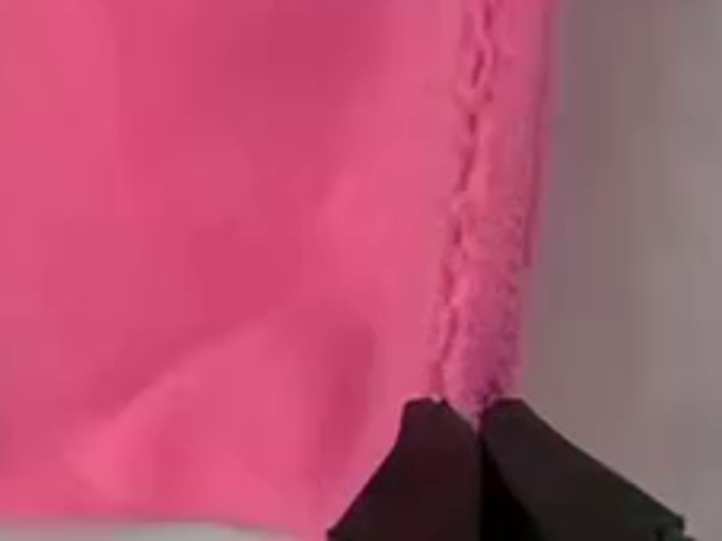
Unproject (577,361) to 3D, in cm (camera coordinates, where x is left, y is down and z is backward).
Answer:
(-4.8, 2.0, -22.6)

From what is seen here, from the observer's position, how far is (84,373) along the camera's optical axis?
0.254 metres

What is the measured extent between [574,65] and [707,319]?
6.4 cm

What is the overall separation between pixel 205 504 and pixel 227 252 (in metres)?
0.059

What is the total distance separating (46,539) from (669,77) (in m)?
0.185

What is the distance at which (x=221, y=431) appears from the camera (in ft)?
0.793

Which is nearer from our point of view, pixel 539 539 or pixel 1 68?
pixel 539 539

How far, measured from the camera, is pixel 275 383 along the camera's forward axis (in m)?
0.239

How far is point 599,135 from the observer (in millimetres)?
231

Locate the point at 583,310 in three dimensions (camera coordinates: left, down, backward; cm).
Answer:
(-4.9, 0.9, -22.7)

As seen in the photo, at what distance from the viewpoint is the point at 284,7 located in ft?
0.799

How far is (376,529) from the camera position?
0.075 m

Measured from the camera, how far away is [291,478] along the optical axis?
9.22 inches

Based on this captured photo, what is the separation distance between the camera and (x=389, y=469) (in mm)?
87

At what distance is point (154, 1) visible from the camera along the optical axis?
25.2cm

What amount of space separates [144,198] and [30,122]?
3.8 centimetres

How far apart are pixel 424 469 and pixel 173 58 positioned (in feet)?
0.603

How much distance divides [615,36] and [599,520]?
176 millimetres

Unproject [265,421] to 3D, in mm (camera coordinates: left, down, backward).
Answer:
(22, 35, -238)

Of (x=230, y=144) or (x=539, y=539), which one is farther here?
(x=230, y=144)
